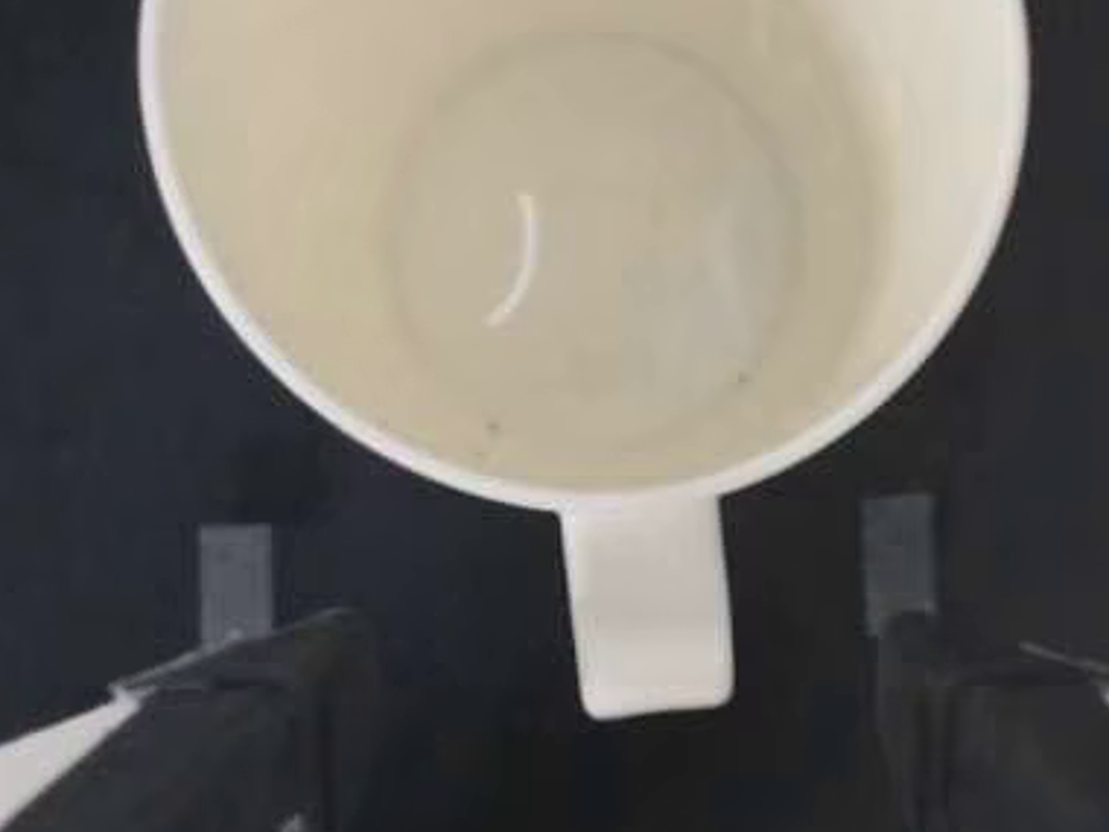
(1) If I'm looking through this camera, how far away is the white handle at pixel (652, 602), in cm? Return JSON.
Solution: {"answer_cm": 17.8}
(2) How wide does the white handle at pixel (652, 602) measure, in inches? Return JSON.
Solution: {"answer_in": 0.6}
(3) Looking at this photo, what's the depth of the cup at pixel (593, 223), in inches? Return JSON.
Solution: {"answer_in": 9.8}
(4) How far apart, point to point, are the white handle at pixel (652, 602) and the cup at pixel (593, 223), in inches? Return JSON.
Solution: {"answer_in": 3.5}
